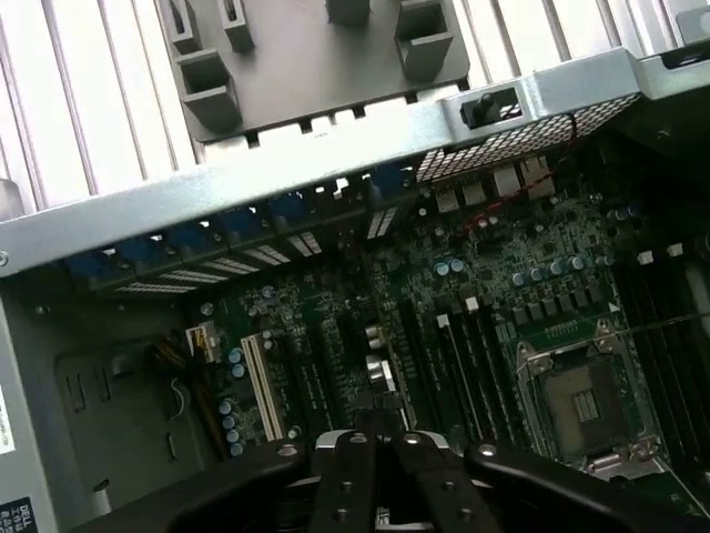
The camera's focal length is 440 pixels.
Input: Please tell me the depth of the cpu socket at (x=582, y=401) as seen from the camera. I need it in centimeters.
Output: About 28.3 centimeters.
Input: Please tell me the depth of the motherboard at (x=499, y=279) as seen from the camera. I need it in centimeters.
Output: About 29.0 centimeters.
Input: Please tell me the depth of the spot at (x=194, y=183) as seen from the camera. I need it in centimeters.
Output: About 14.2 centimeters.
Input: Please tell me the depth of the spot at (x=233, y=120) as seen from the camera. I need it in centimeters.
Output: About 31.1 centimeters.
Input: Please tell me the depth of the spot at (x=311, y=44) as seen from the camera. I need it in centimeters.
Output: About 31.9 centimeters.
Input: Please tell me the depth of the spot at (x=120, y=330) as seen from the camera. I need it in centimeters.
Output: About 20.8 centimeters.
